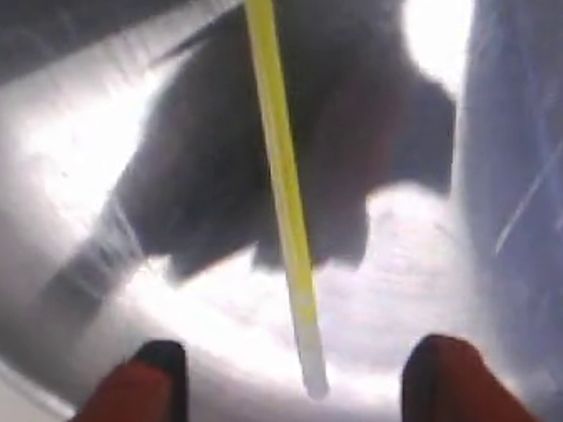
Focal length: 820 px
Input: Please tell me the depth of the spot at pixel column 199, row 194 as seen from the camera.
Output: 0.164m
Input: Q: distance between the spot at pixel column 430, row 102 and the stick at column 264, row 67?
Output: 0.033m
